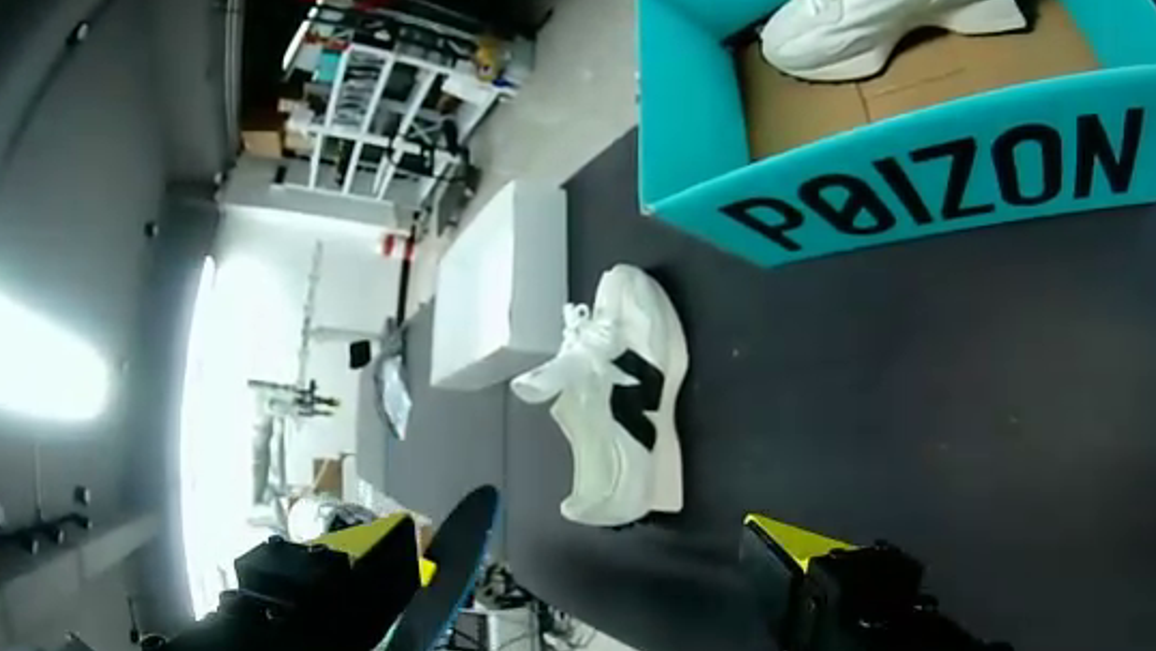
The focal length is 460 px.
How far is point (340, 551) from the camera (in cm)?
7.9
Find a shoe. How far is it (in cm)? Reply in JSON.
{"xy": [613, 381], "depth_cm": 45.5}
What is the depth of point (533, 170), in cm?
264.9
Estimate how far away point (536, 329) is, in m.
0.651
